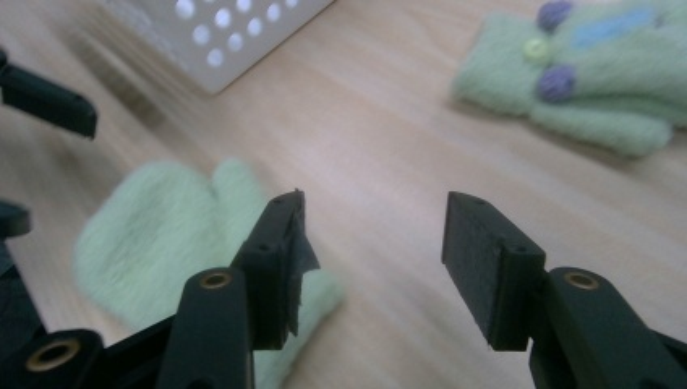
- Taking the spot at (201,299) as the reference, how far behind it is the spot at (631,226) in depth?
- About 7.4 centimeters.
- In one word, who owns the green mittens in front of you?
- Unknown
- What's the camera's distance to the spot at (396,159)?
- About 17.1 centimeters.
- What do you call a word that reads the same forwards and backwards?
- A palindrome
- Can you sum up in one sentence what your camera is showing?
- My black gripper is open above a light wood-grain surface with pale green fuzzy mittens on it and part of a white perforated object at the top.
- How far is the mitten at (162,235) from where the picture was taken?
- About 14.8 centimeters.
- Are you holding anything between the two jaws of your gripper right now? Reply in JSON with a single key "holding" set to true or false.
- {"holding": false}
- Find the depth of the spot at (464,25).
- About 20.5 centimeters.
